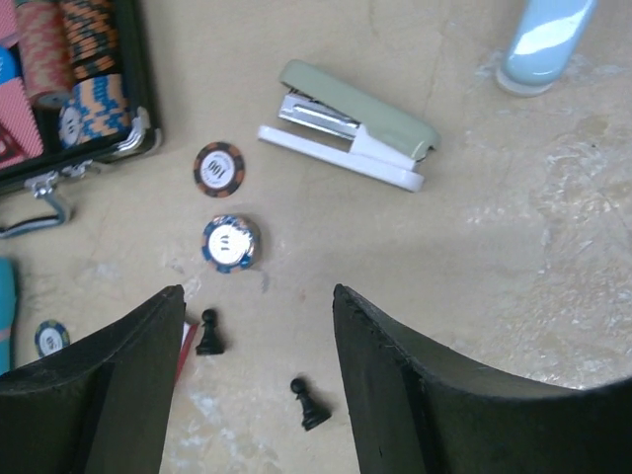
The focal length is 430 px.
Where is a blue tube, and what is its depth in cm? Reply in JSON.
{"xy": [549, 49], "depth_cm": 20.1}
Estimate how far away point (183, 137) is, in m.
0.319
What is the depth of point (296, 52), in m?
0.285
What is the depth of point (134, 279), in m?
0.343
